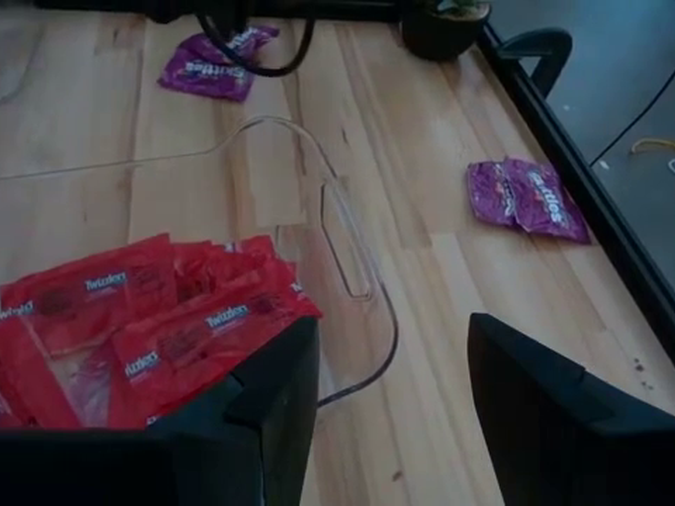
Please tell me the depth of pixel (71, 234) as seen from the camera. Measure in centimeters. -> Estimated at 32.6 cm.
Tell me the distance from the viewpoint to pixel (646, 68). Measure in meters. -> Around 2.477 m.
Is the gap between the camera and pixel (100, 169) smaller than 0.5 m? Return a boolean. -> true
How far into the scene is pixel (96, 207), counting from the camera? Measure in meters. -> 0.343 m, roughly.
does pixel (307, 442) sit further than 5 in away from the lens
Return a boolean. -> false
